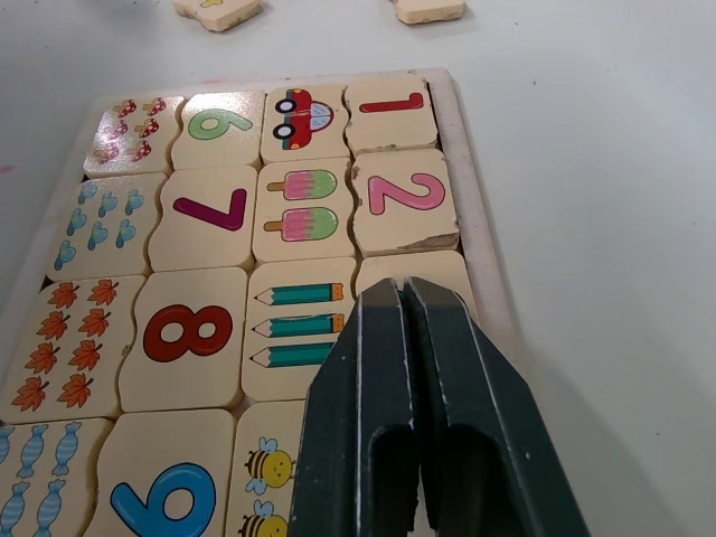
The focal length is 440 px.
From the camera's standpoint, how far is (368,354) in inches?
2.79

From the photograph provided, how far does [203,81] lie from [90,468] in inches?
5.51

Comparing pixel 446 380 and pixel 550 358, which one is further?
pixel 550 358

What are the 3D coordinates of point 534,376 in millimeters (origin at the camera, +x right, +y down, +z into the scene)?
(43, 27, 109)

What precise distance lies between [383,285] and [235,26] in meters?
0.149

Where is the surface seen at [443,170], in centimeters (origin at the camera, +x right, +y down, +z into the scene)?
(2.6, -3.0, 13.6)

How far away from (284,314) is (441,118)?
91 millimetres

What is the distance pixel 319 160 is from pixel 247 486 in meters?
0.094

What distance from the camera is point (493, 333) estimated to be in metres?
0.113

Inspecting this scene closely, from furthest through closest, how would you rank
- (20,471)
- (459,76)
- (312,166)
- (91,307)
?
(459,76) > (312,166) > (91,307) > (20,471)

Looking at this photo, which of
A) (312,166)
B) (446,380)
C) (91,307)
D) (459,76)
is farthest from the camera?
(459,76)

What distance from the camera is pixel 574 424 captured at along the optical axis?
10.3 cm

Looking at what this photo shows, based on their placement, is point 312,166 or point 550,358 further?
point 312,166

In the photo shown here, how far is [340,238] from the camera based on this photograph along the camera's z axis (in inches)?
4.93

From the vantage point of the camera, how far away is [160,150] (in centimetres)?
14.8

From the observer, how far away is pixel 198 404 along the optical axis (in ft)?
0.338

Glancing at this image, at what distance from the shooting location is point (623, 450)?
100 mm

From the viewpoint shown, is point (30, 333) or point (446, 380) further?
point (30, 333)

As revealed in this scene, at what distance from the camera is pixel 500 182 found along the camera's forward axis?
0.142 metres

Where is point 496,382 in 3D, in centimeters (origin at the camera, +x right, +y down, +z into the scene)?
(2.0, 1.7, 6.6)

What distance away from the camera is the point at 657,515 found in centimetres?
9.4

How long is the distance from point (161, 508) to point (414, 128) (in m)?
0.125

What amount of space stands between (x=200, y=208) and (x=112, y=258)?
2.9 centimetres
